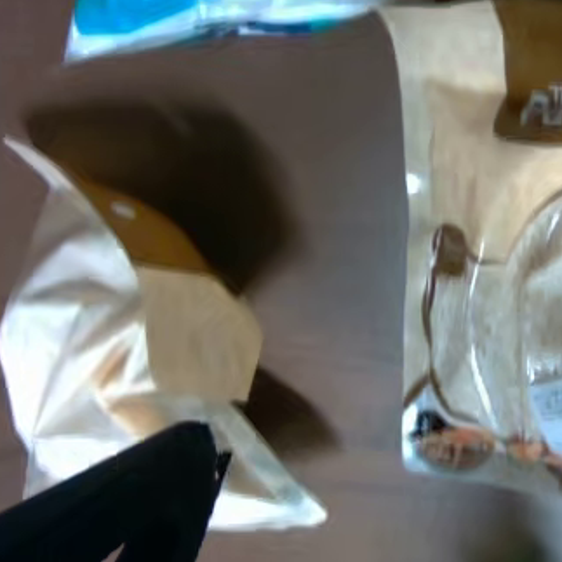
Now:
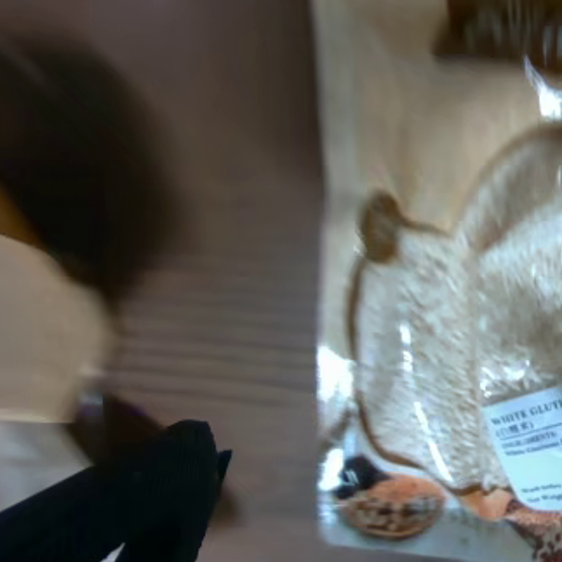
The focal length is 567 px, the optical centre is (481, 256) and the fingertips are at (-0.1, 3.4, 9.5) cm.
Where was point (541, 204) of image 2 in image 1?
out of view
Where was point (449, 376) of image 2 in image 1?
[502, 362]
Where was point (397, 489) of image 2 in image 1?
[459, 436]
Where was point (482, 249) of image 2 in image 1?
[528, 271]
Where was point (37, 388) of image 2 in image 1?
[229, 379]
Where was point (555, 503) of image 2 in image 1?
out of view
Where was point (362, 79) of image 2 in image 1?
[439, 141]
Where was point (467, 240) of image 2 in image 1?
[517, 264]
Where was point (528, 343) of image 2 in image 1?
[561, 341]
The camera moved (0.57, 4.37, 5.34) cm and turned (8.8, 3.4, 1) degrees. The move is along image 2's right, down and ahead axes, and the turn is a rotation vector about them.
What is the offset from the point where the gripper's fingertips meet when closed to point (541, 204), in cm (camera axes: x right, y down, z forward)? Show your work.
Match in image 1: out of view, so can't triangulate
Estimated depth ≈ 17.1 cm
Right of the camera = (x − centre x) × depth ÷ focal length = (541 − 481) × 17.1 ÷ 567 = 1.8 cm
Down from the camera = (y − centre y) × depth ÷ focal length = (204 − 256) × 17.1 ÷ 567 = -1.6 cm
Offset = (right, down, depth) − fingertips = (1.8, -1.6, 17.1) − (-0.1, 3.4, 9.5) = (1.9, -5.0, 7.6) cm
Would the fingertips close on that exact spot? no
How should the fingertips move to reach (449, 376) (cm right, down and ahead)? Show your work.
Match in image 1: (502, 362)
Lens distortion: small
Corrected for the turn = (502, 362) rotated by (-8.8, -3.4, -1) degrees = (471, 455)
Shift in y = 455 − 376 = 79 px
Pixels from centre = 455 − 256 = 199 px
Depth = (focal length × move down − pixels from centre × move ahead) ÷ shift = (567 × 4.37 − 199 × 5.34) ÷ 79 = (2477.79 − 1062.66) ÷ 79 = 1415.13 ÷ 79 = 17.9 cm
Right of the camera = (x − centre x) × depth ÷ focal length = (449 − 481) × 17.9 ÷ 567 = -1.0 cm
Down from the camera = (y − centre y) × depth ÷ focal length = (376 − 256) × 17.9 ÷ 567 = 3.8 cm
Offset = (right, down, depth) − fingertips = (-1.0, 3.8, 17.9) − (-0.1, 3.4, 9.5) = (-0.9, 0.4, 8.4) cm
Would the fingertips close on that exact spot? no
